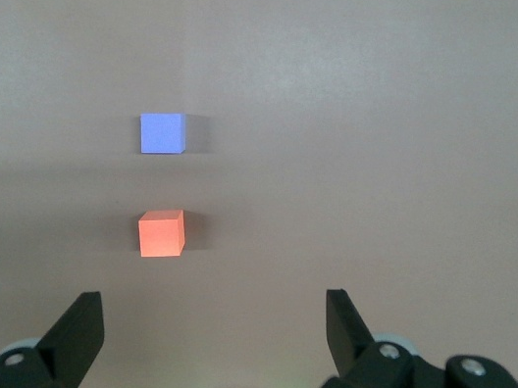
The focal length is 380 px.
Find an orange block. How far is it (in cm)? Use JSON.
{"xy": [162, 226], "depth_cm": 60.0}
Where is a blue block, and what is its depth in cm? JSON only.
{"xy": [162, 128], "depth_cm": 57.4}
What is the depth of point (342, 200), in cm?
65.3
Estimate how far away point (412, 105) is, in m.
0.629
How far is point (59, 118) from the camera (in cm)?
63.1
